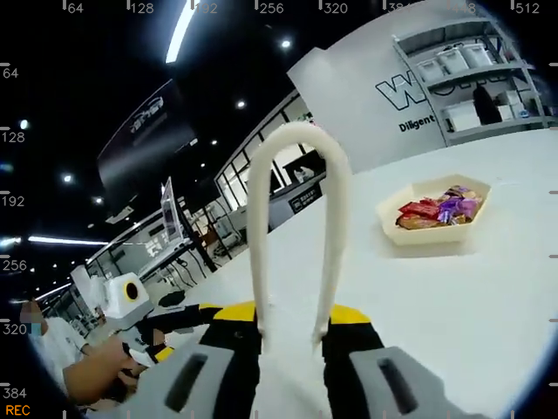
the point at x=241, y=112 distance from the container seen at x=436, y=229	422 cm
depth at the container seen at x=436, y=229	16 cm
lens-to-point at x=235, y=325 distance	7 cm
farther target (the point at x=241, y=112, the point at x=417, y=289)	The point at x=241, y=112
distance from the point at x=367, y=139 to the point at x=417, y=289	253 cm
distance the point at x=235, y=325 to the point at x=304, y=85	300 cm
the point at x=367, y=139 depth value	217 cm
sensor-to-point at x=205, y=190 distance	240 cm
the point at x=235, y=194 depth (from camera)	523 cm
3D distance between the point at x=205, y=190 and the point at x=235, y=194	288 cm
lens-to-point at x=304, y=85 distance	222 cm
